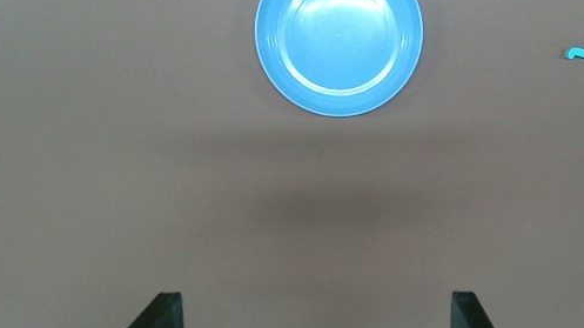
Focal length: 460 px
Operator: Estimate the sideways and vertical offset of the blue plate at (339, 31) from the gripper's line of sight. Answer in metres.
Robot: Slide 0.000 m to the right and 0.147 m up.
Operator: If we only count the gripper's forward direction, how far is the blue plate at (339, 31) from the fingertips, in metres?
Robot: 0.402 m from the fingertips.
